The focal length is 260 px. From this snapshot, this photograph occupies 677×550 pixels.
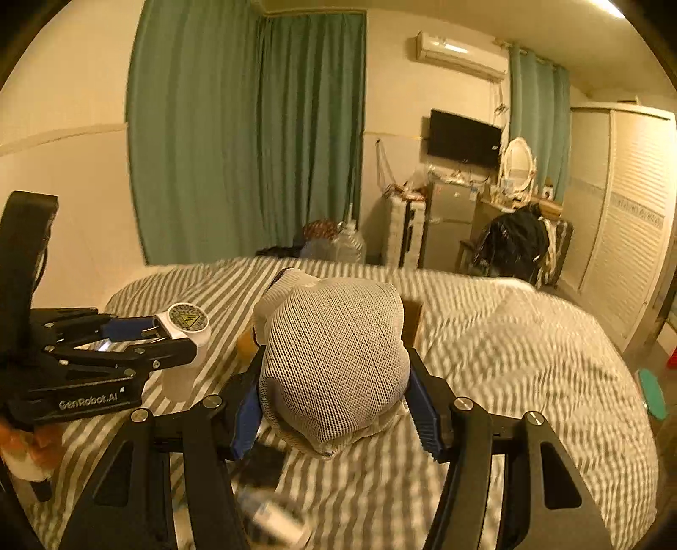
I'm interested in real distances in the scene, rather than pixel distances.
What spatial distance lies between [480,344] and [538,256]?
116.3 centimetres

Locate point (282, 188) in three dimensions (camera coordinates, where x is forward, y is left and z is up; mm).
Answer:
(2290, 519, 887)

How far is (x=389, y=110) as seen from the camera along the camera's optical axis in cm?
189.5

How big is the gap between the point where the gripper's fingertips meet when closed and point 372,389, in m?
0.035

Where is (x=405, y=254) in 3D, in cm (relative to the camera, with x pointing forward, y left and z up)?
(205.4, -54.5, 24.1)

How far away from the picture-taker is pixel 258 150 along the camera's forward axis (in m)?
2.029

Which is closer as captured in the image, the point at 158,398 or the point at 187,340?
the point at 187,340

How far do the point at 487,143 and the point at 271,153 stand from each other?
2009 millimetres

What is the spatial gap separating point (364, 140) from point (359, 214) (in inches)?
27.34

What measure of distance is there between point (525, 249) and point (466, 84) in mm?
1746

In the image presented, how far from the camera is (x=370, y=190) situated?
224.3 cm

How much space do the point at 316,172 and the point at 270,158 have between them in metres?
0.449

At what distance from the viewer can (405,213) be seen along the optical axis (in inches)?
74.48

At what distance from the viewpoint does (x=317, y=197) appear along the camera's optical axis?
2.404m

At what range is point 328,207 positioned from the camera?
2472 mm

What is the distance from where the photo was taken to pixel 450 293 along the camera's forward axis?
58.2 centimetres

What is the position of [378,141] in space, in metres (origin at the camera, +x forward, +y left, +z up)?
(2.035, -0.359, 1.248)

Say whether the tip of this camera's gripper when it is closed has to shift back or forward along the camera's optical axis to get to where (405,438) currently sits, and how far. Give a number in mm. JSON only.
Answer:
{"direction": "forward", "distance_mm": 138}

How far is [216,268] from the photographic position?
593 mm

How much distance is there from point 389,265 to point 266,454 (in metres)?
1.966

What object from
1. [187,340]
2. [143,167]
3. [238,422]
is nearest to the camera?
[238,422]

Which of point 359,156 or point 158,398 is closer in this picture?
point 158,398

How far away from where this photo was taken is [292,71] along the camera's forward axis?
1760mm

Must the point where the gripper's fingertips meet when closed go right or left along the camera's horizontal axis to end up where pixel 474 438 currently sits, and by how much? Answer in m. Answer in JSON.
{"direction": "right", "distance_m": 0.039}

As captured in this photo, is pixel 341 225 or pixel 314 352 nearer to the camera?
pixel 314 352

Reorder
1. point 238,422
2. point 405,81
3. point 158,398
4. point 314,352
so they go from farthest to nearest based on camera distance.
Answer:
point 405,81, point 158,398, point 314,352, point 238,422

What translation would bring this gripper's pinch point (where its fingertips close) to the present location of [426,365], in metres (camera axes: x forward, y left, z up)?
(0.277, -0.148, -0.100)
